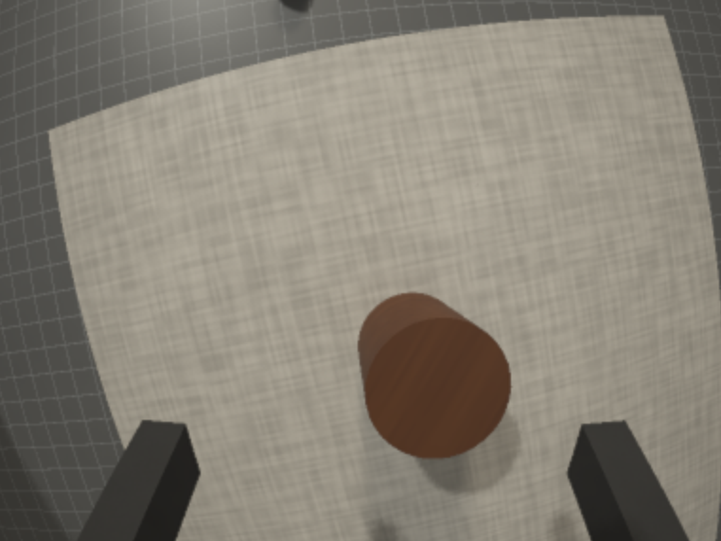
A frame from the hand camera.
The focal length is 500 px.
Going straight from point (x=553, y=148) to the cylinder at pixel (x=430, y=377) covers 165 millimeters.
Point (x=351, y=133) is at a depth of 273 millimeters.
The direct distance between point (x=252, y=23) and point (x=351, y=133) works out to 90 millimeters.
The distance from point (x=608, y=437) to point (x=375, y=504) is 220 millimeters.
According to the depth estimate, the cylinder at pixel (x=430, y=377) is 197 millimeters from the camera.
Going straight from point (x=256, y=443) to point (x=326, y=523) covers 69 millimeters.
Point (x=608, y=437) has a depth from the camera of 103 millimeters.
